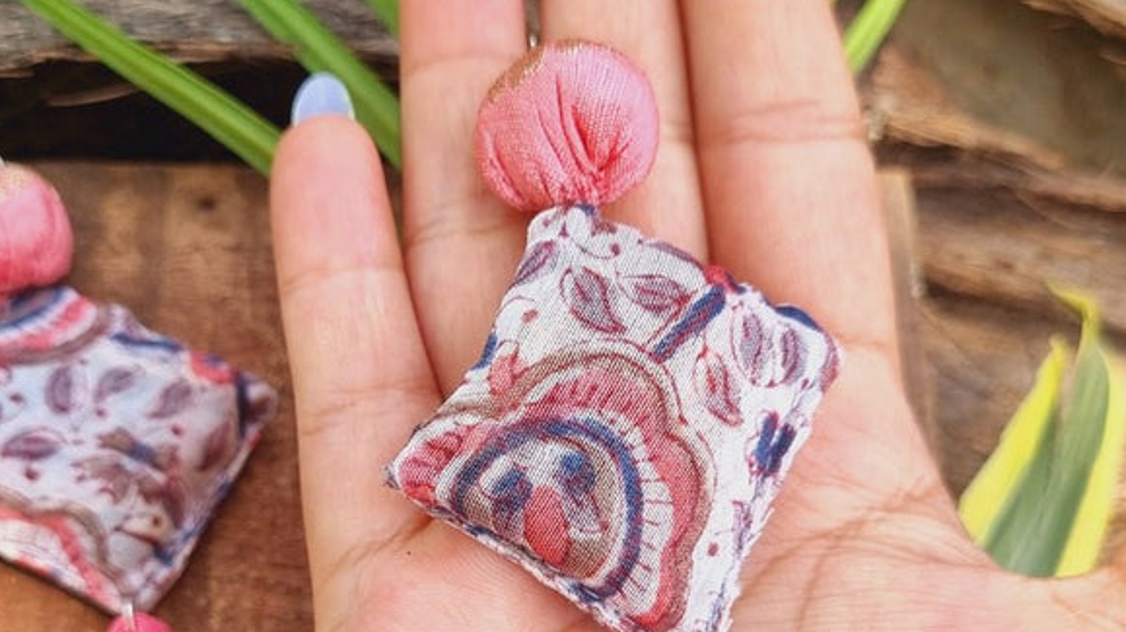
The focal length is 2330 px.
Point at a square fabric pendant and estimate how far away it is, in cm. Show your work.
Location: (625, 428)
Edges: (609, 627), (636, 234)
Size in the image = sqrt((636 - 609)^2 + (627 - 234)^2) = 394 px
Real size ≈ 4.8 cm
Depth = focal length * real size / size in the image = 2330 * 4.8 / 394 = 28.4 cm
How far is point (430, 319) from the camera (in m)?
0.313
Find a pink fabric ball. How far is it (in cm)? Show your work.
Location: (566, 129)
Edges: (479, 168), (650, 90)
Size in the image = sqrt((650 - 479)^2 + (168 - 90)^2) = 188 px
Real size ≈ 2.4 cm
Depth = focal length * real size / size in the image = 2330 * 2.4 / 188 = 29.7 cm
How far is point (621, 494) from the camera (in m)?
0.279
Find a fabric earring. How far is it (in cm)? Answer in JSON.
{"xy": [111, 533], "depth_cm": 32.0}
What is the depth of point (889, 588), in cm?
28.3
